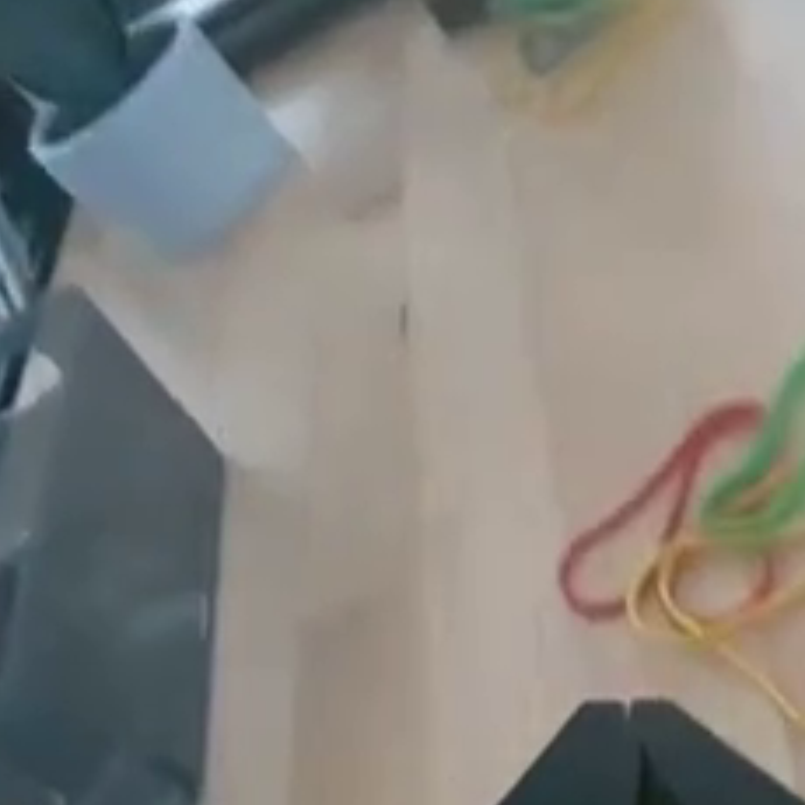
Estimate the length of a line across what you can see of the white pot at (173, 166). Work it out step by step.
Physical size ≈ 9.4 cm
Edges: (91, 212), (243, 83)
Size in the image = √((243 − 91)² + (212 − 83)²) = 199 px
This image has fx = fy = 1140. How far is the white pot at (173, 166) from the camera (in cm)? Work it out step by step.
Distance from the camera = focal length × physical size / size in the image = 1140 × 9.4 / 199 = 53.8 cm
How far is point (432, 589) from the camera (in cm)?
33.8
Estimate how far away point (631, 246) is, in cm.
38.3
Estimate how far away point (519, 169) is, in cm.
44.4
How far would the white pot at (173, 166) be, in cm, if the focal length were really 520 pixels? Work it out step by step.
Distance from the camera = focal length × physical size / size in the image = 520 × 9.4 / 199 = 24.6 cm
